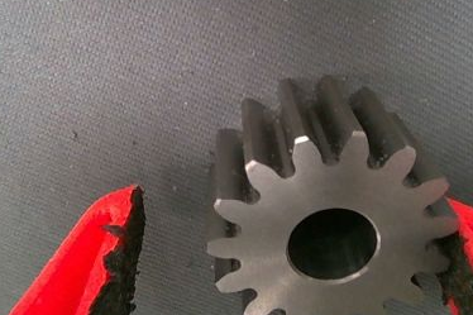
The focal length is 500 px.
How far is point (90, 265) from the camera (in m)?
0.077
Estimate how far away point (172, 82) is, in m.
0.099
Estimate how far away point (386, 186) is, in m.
0.079
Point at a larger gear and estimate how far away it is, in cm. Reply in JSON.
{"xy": [309, 240], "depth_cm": 9.2}
